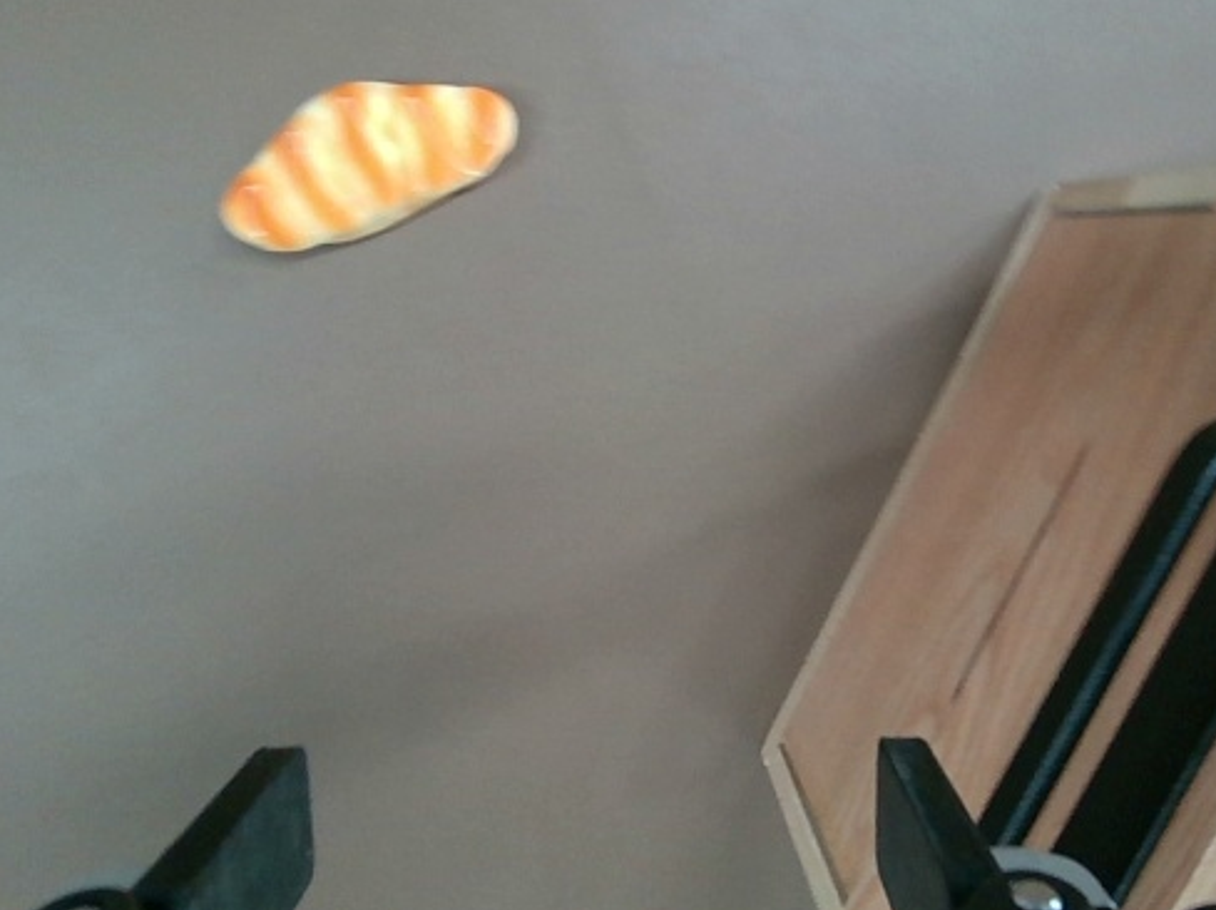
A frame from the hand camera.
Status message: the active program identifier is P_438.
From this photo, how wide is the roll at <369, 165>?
0.063 m

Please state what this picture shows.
The picture shows a striped orange and cream bread-like item on a plain grey surface, with part of a wooden tray holding black objects at the right and dark gripper fingers at the bottom edge.

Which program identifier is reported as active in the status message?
The active program identifier is P_438.

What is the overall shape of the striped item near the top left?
Elongated, with rounded ends.

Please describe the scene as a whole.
A grey surface fills most of the view, and an item resembling a striped bread roll lies on it towards the upper left. On the right, a shallow wooden tray with a raised rim holds long black objects and is cut off by the edge of the image. Two dark gripper fingers extend into view along the bottom.

